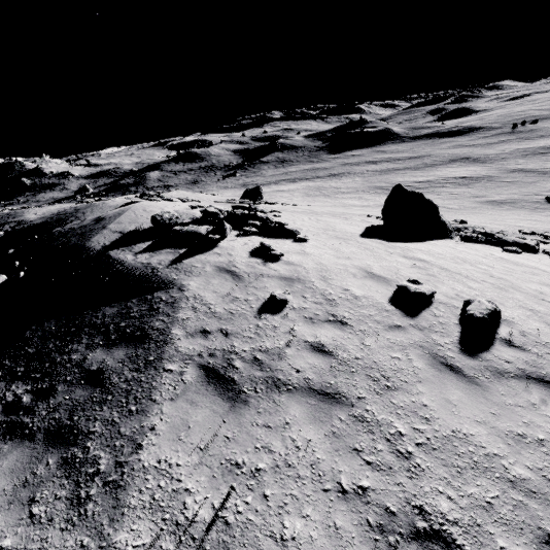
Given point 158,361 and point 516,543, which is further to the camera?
point 158,361

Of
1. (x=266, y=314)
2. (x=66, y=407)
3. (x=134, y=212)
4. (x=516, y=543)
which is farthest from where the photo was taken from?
(x=134, y=212)

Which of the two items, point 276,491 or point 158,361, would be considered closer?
point 276,491

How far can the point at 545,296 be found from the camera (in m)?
9.10

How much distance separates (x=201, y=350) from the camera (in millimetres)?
6366

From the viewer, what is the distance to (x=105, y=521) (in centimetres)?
394

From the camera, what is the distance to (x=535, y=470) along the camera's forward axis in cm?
431

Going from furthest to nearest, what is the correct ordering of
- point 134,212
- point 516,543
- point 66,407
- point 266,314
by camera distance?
point 134,212 > point 266,314 > point 66,407 > point 516,543

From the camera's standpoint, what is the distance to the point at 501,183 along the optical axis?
45.0 m

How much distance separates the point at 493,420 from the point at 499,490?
1.19 meters

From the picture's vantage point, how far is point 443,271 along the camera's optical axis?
10.4m

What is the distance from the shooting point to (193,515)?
3919mm

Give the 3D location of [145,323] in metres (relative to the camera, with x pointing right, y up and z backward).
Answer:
(-2.78, -1.05, -7.39)

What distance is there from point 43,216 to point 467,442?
36562 millimetres

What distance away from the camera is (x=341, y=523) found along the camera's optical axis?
12.5 ft

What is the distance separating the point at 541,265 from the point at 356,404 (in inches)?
468

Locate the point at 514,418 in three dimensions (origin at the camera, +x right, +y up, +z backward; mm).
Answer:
(3828, -2287, -5063)

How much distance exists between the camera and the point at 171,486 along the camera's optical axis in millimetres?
4204

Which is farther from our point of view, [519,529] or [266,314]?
[266,314]

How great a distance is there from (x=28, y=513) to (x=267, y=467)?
9.42 ft

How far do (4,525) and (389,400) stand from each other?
5.25 metres

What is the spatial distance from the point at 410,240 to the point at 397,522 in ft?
40.2

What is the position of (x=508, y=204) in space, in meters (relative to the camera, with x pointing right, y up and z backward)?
(26.12, 7.92, -34.97)
